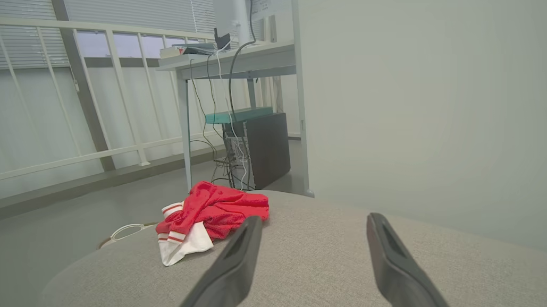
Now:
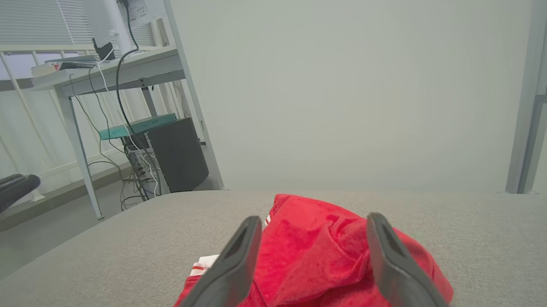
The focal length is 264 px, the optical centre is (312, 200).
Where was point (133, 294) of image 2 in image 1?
out of view
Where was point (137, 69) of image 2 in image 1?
[250, 61]
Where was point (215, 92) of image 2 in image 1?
[323, 92]
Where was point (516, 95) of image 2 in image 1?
out of view
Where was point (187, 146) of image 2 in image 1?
[277, 140]
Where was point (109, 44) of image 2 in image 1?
[227, 35]
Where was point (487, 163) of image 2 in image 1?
out of view
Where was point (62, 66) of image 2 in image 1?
[185, 51]
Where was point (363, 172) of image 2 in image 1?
[479, 208]
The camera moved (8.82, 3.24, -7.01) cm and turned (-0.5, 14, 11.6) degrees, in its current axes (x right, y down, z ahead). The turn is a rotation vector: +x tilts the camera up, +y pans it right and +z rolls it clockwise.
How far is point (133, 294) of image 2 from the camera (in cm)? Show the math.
In image 1: out of view, so can't triangulate
Estimated depth ≈ 32.8 cm
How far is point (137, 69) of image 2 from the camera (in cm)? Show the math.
In image 1: (250, 61)
Lens distortion: small
Corrected for the turn = (250, 61) rotated by (0.5, -14, -11.6) degrees = (145, 67)
Shift in x = 145 - 137 = 8 px, too small to triangulate
Estimated depth ≈ 100.6 cm
